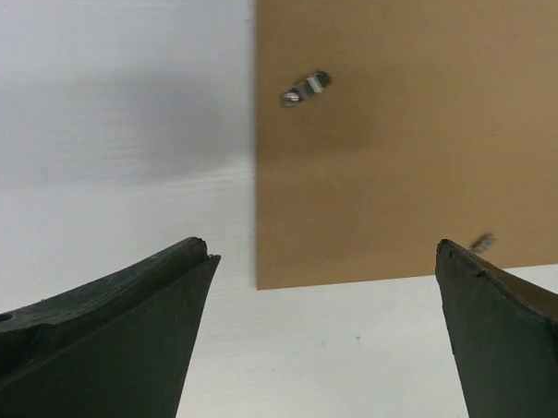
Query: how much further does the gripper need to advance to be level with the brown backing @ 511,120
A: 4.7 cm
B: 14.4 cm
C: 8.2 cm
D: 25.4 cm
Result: C
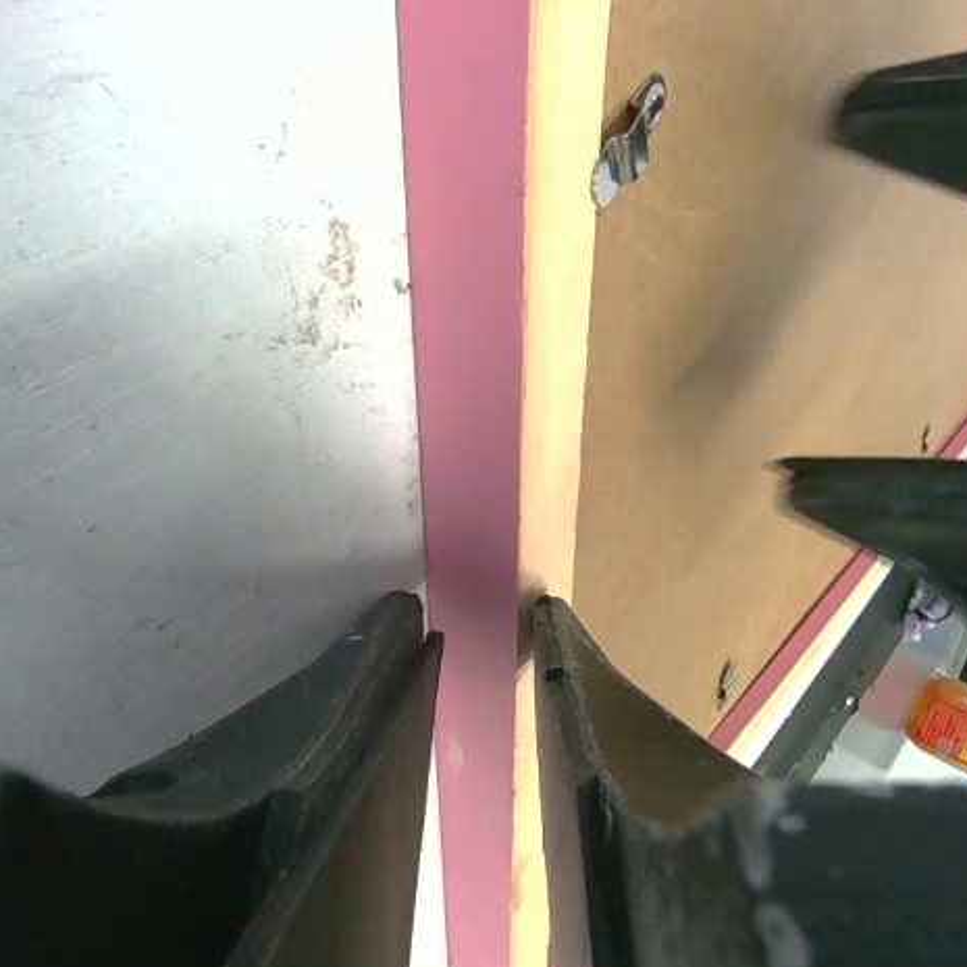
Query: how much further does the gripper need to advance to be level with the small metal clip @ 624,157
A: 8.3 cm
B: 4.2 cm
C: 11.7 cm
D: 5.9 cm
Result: B
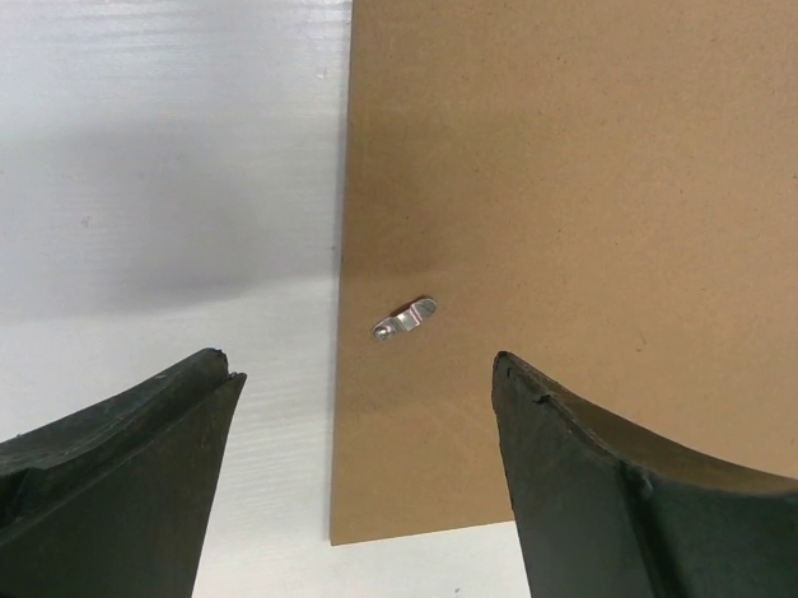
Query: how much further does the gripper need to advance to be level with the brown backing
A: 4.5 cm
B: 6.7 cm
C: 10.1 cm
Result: B
